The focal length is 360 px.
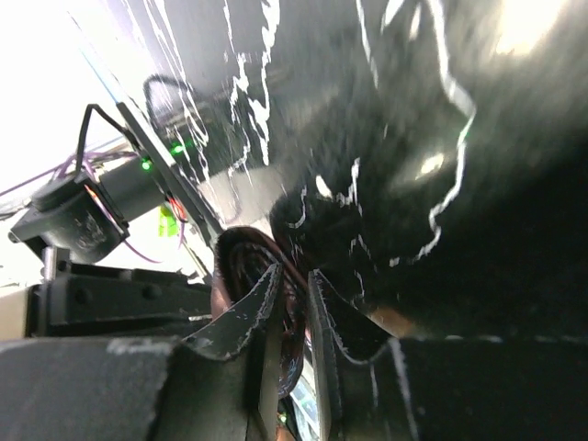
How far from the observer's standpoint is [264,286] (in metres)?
0.119

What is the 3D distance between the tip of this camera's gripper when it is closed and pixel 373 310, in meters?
0.041

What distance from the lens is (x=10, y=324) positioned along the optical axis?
163 millimetres

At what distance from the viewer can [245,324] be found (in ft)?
0.285

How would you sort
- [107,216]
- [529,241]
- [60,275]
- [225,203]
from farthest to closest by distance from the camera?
[107,216]
[225,203]
[60,275]
[529,241]

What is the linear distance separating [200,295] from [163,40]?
0.433ft

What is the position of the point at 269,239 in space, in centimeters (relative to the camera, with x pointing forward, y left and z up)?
(17.9, 1.4, -0.7)

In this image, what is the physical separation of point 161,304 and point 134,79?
183 mm

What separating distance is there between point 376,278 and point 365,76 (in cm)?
6.0

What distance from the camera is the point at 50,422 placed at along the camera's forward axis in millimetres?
30

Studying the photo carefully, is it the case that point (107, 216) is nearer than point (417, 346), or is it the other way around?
point (417, 346)

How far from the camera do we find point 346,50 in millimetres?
63

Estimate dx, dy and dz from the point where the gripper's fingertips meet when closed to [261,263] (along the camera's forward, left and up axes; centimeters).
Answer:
(2.6, 1.6, 0.0)

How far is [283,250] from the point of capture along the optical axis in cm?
17.8

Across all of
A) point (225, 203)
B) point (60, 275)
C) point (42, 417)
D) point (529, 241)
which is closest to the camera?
point (42, 417)

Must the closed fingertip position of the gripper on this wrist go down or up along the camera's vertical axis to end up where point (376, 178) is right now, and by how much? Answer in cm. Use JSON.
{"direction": "up", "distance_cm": 2.9}

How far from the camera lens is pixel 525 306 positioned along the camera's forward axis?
0.061 m

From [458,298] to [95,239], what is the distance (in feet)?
1.230

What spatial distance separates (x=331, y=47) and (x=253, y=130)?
0.061 m

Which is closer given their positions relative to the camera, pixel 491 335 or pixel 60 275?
pixel 491 335

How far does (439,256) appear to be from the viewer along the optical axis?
7.3cm

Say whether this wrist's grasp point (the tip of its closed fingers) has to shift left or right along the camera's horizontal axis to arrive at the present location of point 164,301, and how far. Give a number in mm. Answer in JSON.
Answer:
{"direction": "left", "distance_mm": 71}

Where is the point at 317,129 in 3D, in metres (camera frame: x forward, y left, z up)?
(0.086, -0.005, 0.023)

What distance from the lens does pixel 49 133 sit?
0.641 metres

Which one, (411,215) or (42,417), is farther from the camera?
(411,215)

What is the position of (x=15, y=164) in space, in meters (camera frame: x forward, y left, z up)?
(0.646, 0.513, 0.108)

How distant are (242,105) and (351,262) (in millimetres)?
62
